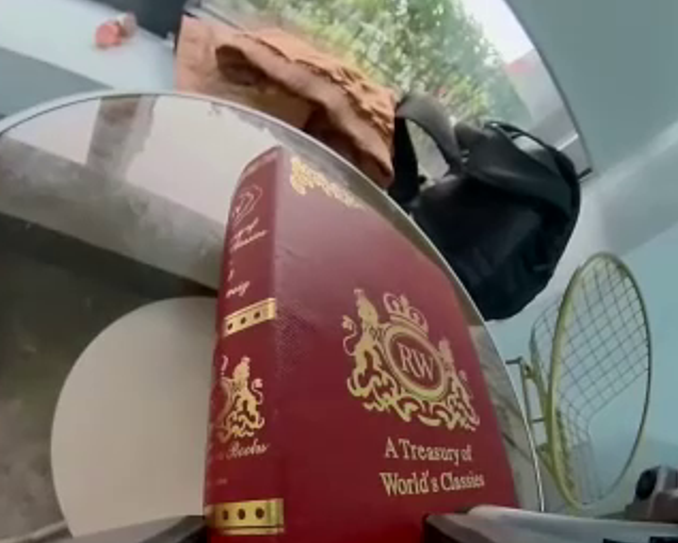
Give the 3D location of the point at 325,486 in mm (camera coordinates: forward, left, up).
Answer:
(84, 3, -65)

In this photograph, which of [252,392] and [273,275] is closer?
[252,392]

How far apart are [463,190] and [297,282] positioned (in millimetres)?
550

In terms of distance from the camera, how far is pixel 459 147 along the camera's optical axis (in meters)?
0.537

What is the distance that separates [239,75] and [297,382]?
44.2 centimetres

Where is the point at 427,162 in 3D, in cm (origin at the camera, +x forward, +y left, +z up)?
(75.8, -20.2, 25.5)

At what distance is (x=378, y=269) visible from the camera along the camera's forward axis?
16.0 cm

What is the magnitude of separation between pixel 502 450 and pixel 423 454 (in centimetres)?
8.0

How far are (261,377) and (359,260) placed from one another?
3.03 inches

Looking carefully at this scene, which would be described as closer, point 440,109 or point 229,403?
point 229,403

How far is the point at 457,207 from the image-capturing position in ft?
1.983

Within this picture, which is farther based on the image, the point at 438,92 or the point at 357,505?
the point at 438,92

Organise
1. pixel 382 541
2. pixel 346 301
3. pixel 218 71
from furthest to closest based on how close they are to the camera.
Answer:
pixel 218 71, pixel 346 301, pixel 382 541

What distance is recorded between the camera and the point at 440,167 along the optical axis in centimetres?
76.2

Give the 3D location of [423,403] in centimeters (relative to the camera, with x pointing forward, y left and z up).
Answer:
(13.0, -3.7, -5.6)

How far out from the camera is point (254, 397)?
3.60 inches

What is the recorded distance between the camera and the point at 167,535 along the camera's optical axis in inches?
2.49

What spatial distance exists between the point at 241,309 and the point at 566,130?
3.262 feet

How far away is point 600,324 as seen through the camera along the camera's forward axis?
2.241ft

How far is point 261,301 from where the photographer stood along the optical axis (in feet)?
0.362

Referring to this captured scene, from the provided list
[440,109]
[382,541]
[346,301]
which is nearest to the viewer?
[382,541]

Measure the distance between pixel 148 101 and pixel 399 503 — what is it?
310 millimetres

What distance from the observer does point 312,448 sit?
88 mm
